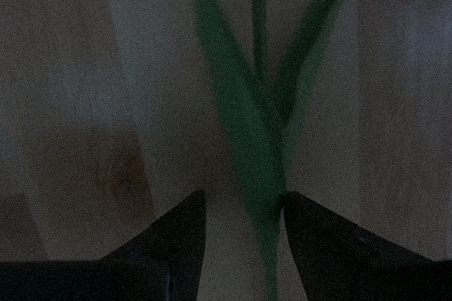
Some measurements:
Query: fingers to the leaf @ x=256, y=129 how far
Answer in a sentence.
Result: The leaf @ x=256, y=129 sits 3.0 centimetres from the gripper's fingertips.
